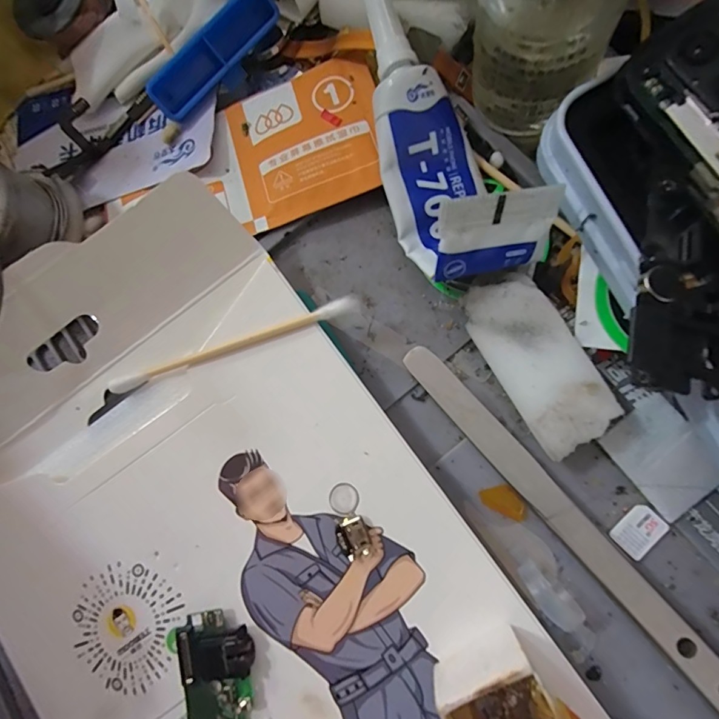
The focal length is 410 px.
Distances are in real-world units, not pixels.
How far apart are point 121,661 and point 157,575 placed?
0.073ft

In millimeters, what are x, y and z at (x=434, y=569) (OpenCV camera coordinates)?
(18, 51, 99)

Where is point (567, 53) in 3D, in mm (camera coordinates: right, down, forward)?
(46, -68, 91)

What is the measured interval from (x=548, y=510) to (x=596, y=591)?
0.082 feet

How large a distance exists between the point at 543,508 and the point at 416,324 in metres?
0.059

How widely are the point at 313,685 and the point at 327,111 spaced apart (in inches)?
6.32

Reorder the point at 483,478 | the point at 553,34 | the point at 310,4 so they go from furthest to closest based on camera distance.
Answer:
1. the point at 310,4
2. the point at 483,478
3. the point at 553,34

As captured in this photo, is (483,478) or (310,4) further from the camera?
(310,4)

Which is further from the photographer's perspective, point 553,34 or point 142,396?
point 142,396

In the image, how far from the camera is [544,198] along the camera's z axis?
92 millimetres

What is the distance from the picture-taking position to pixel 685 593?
0.102 meters

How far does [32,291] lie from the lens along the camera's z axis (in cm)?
10.6

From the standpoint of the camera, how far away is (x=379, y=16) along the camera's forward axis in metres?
0.112

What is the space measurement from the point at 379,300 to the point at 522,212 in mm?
46

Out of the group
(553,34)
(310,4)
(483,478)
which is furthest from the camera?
(310,4)

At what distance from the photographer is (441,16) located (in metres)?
0.117

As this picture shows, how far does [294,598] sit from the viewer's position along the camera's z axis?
0.101 meters

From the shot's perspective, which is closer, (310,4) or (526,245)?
(526,245)

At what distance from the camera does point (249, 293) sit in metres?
0.116

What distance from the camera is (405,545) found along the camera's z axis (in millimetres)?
100

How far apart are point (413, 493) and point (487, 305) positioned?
0.052 meters

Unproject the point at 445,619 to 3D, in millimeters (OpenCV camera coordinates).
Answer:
(21, 62, 97)

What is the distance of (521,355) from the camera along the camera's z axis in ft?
0.337
